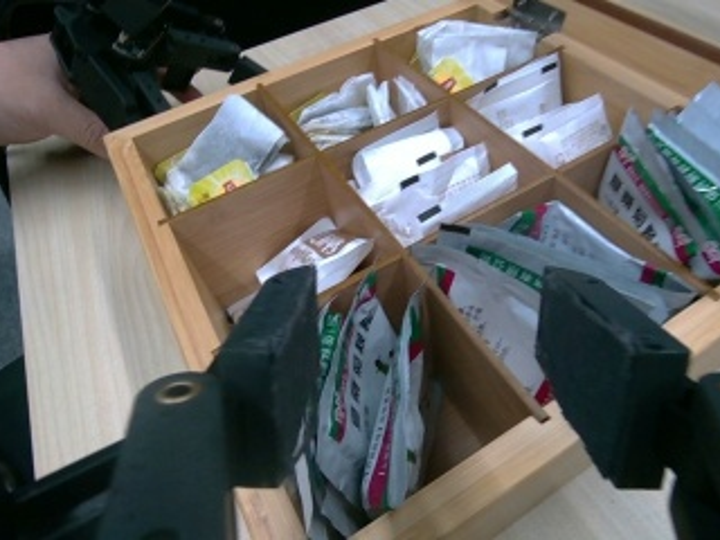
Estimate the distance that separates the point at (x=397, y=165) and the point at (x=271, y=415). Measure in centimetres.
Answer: 16.6 centimetres.
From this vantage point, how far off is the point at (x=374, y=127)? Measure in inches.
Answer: 9.3 inches.
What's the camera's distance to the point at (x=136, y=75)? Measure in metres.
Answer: 0.285 metres.
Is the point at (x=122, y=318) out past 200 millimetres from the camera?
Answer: Yes.
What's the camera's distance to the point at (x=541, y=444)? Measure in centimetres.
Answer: 12.5 centimetres.
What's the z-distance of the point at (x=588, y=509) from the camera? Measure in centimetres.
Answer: 17.9 centimetres.
